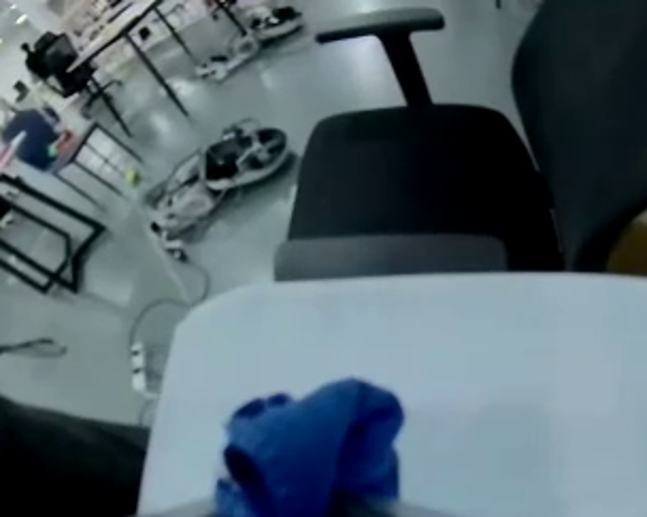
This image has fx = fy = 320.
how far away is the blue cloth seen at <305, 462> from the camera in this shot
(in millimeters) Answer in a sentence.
From the lens, the blue cloth seen at <305, 462> is about 82mm away.
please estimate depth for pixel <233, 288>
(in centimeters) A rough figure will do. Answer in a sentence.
From the viewpoint of this photo, pixel <233, 288> is 120cm away.
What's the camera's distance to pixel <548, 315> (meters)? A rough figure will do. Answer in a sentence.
Pixel <548, 315> lies at roughly 0.18m from the camera.
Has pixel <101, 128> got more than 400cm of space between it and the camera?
nope
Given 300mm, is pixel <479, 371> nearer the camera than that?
yep
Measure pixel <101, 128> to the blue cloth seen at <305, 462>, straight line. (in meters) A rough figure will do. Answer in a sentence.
The segment joining pixel <101, 128> and the blue cloth seen at <305, 462> has a length of 2.37m.
